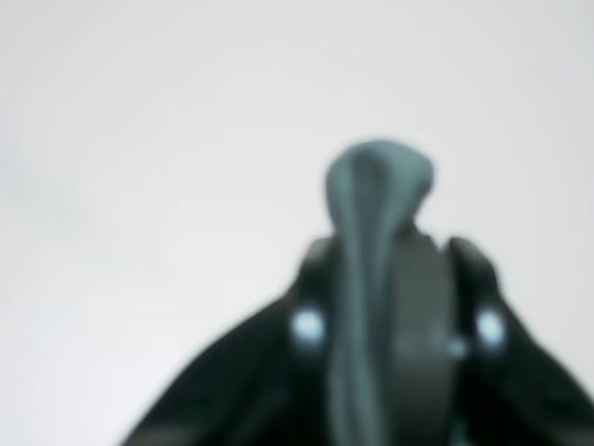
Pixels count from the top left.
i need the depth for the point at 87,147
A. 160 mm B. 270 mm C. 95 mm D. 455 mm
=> B
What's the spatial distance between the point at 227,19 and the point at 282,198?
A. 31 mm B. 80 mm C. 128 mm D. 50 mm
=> B
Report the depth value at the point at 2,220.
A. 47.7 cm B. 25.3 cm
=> B
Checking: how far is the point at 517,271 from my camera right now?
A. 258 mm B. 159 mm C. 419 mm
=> A
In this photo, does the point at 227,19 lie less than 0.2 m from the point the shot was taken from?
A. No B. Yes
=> A
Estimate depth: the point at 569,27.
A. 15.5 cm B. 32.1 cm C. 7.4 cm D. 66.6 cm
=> B
